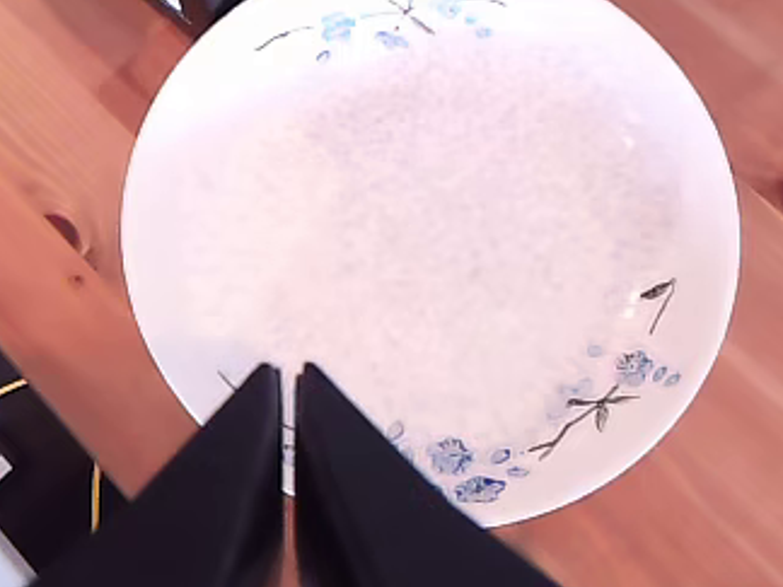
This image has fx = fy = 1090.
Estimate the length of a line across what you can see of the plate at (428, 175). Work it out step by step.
Physical size: about 19.3 cm
Opposite edges: (149, 113), (726, 324)
Size in the image = sqrt((726 - 149)^2 + (324 - 113)^2) = 614 px
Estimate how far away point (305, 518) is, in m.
0.112
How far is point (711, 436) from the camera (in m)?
0.355
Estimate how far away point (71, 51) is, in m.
0.422
